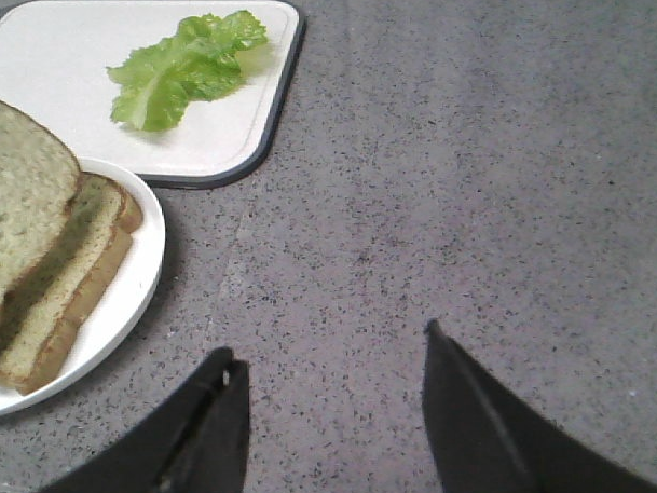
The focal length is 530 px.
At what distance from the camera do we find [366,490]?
0.24 m

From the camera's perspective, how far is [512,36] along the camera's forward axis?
17.91 inches

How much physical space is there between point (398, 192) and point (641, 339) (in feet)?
0.53

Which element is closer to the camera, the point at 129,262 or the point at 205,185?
the point at 129,262

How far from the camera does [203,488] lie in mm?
75

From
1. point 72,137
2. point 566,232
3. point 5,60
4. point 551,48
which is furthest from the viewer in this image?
point 5,60

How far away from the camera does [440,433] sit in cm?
9.4

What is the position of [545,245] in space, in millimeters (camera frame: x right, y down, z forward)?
(129, -1, 319)

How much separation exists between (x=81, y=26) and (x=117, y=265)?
0.31 meters

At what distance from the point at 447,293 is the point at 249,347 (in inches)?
4.52

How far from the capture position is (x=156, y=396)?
0.916ft

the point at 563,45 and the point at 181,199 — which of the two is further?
the point at 563,45

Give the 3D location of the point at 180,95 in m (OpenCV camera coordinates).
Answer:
(-0.116, -0.118, 0.414)

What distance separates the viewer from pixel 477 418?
3.22 inches

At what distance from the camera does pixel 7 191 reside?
290 mm

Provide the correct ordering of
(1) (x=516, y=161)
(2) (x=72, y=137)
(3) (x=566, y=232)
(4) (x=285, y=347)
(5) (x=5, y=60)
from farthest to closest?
(5) (x=5, y=60) > (2) (x=72, y=137) > (1) (x=516, y=161) > (3) (x=566, y=232) > (4) (x=285, y=347)

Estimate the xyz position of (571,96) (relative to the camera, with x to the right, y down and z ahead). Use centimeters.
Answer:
(18.1, -11.2, 40.0)

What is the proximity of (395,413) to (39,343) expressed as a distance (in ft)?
0.61

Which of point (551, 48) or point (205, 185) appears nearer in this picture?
point (205, 185)

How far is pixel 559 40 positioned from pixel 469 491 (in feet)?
1.49

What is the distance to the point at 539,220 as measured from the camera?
1.086 ft

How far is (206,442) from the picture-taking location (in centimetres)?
7.8

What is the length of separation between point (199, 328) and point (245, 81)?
223 millimetres
